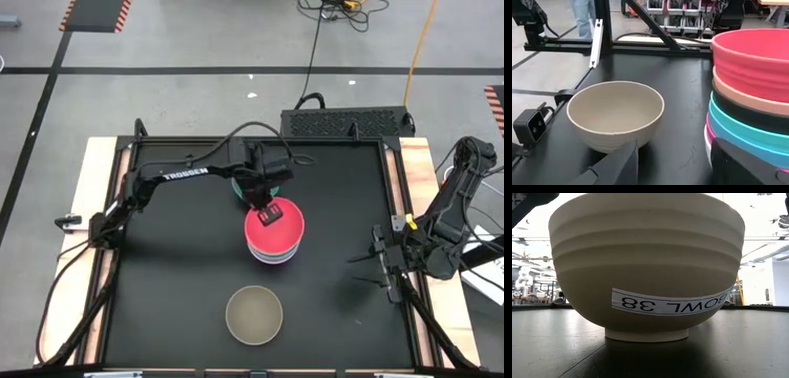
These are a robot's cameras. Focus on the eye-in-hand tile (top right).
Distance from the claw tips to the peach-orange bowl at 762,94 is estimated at 14.0 cm.
